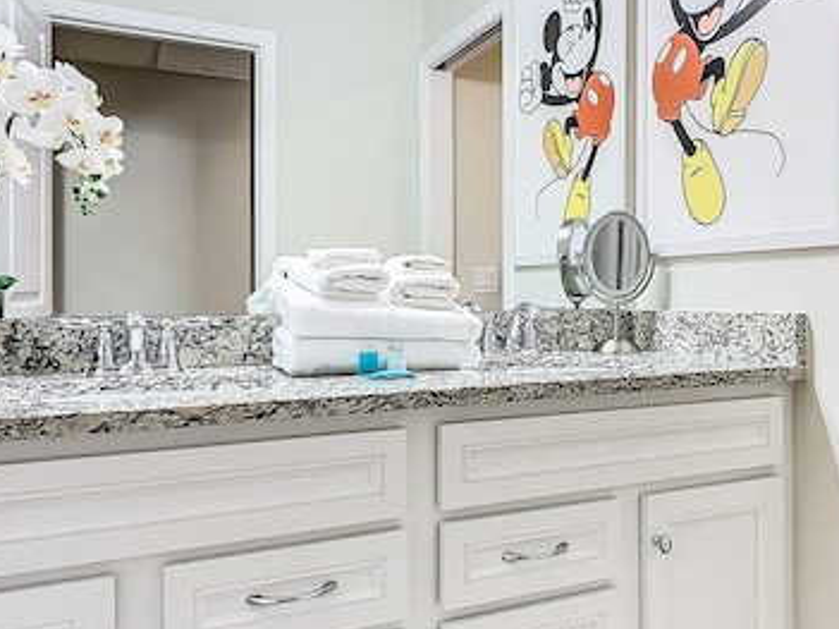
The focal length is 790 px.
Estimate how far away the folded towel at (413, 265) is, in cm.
162.7
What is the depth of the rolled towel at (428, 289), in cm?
153.0
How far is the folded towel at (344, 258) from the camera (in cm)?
150.9
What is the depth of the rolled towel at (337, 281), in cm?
143.8
